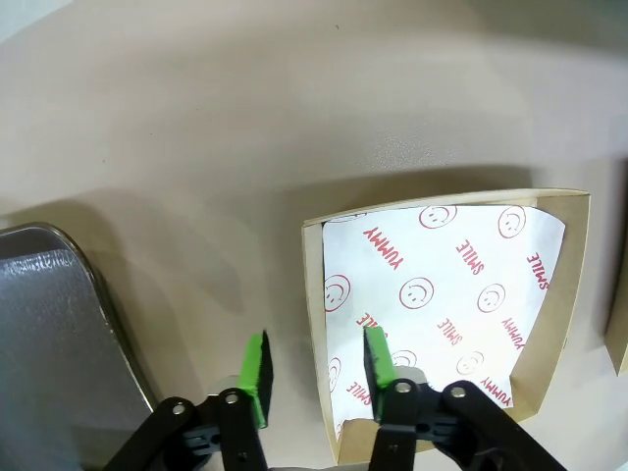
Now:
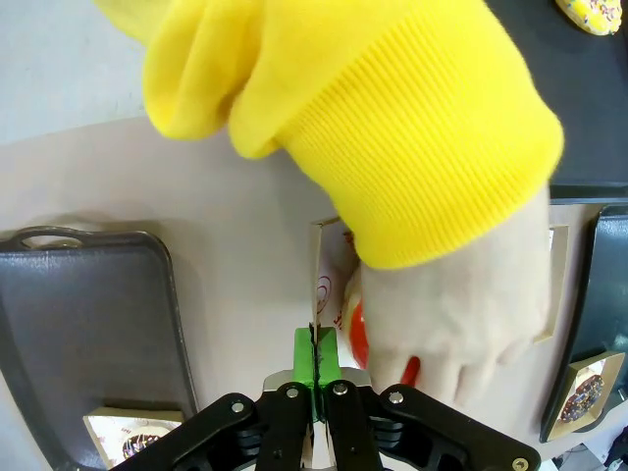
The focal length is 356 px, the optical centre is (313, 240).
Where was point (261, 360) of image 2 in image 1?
[300, 419]
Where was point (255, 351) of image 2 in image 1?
[289, 408]
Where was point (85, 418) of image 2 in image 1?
out of view
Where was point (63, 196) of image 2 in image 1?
out of view
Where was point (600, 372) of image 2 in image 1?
out of view
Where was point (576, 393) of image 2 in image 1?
out of view
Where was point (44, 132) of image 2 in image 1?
out of view
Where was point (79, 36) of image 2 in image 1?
out of view
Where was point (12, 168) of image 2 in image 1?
out of view
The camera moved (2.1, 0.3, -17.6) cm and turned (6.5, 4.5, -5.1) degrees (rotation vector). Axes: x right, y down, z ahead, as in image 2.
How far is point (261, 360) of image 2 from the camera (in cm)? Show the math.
Match in image 1: (300, 419)
Lens distortion: too large to triangulate
Depth by eye ≈ 35.9 cm
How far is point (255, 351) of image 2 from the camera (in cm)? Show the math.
Match in image 1: (289, 408)
Lens distortion: too large to triangulate
Depth by eye ≈ 35.6 cm
